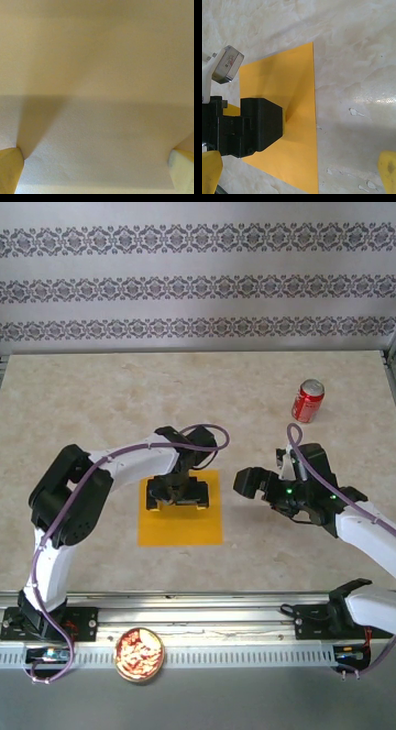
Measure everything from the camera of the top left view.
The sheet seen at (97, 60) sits 0.06 metres from the gripper's fingertips.
